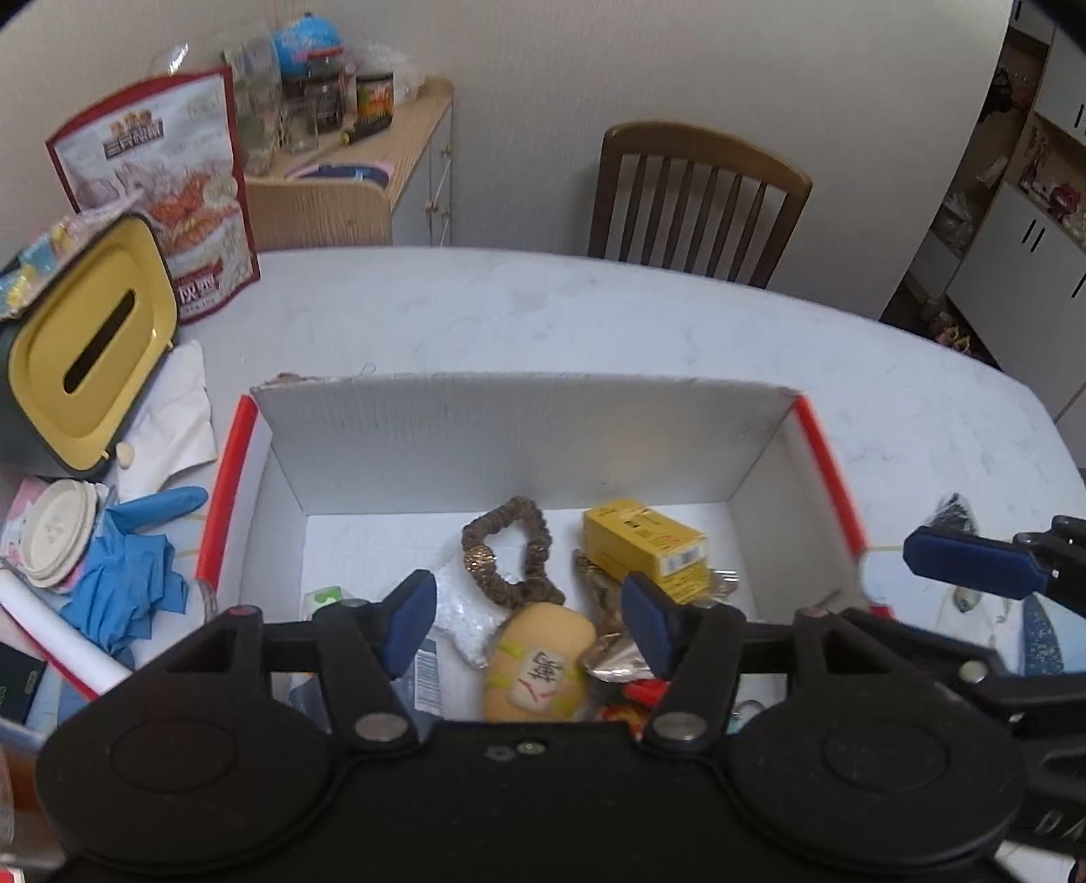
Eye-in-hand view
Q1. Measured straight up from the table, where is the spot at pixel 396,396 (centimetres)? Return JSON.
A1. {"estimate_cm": 9.7}

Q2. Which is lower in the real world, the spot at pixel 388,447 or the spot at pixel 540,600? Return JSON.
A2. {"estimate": "spot at pixel 540,600"}

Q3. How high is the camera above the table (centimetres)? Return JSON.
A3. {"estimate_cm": 26.4}

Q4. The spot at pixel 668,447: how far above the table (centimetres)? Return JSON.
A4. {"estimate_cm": 6.0}

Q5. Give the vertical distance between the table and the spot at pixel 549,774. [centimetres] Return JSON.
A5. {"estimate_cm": 20.1}

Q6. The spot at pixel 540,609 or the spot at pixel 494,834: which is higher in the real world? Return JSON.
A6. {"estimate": "spot at pixel 494,834"}

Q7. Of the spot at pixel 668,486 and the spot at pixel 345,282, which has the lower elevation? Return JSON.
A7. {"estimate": "spot at pixel 345,282"}

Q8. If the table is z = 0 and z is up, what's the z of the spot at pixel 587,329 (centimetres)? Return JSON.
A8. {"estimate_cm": 0.0}

